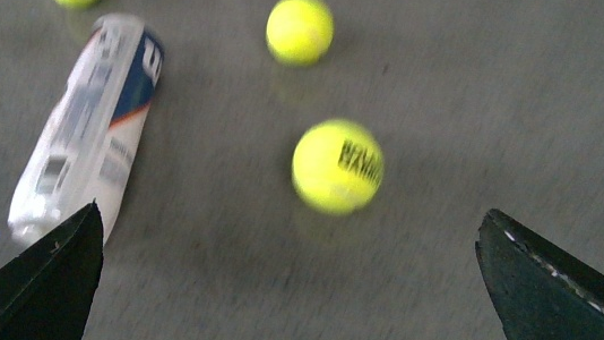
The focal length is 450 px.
distance camera the tennis ball at column 337, row 156
[A] 13 inches [B] 28 inches
A
Is the tennis ball at column 337, row 156 leftwards compared to the claw?
[A] No [B] Yes
A
